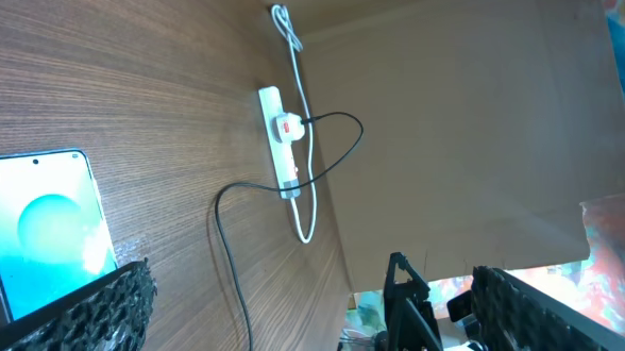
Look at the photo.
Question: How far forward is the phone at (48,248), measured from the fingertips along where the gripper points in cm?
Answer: 8.8 centimeters

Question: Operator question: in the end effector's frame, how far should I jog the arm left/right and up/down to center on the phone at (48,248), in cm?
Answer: 16.1 centimeters to the left, then 6.4 centimeters down

